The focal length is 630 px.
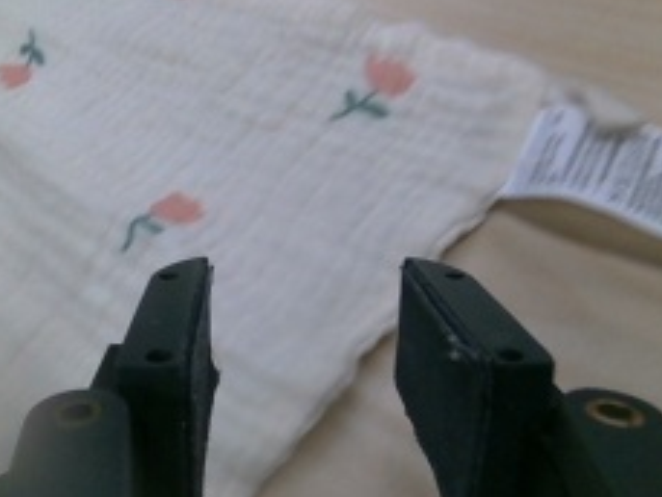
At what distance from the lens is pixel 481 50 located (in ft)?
0.66

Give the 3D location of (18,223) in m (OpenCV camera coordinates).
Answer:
(-0.095, -0.008, 0.182)

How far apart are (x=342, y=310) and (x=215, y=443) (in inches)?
1.73

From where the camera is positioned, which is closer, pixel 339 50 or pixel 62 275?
pixel 62 275

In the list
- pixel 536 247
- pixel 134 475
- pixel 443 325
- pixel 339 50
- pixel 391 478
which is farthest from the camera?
pixel 339 50

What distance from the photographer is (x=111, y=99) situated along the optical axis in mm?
208

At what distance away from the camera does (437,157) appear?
0.18 metres

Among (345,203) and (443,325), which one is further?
(345,203)

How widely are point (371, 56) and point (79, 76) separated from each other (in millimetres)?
103

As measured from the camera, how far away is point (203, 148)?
191 millimetres

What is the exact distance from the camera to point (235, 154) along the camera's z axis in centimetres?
18.8

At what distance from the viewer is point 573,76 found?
0.625 ft

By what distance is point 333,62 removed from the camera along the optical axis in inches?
8.09

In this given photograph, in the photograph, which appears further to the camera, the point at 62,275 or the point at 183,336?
the point at 62,275

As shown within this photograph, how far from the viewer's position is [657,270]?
0.506 ft

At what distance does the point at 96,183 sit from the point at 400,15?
0.11 m

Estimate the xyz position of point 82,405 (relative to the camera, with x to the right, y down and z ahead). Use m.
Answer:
(-0.028, 0.018, 0.067)

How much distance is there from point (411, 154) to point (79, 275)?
0.10m

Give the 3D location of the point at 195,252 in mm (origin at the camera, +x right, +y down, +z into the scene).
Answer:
(-38, 1, 170)

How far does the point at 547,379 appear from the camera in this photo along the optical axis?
73mm

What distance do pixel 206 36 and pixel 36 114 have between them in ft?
0.21

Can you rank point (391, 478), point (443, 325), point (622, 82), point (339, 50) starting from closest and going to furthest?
point (443, 325) → point (391, 478) → point (622, 82) → point (339, 50)

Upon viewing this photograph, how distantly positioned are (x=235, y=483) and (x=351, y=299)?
0.05m
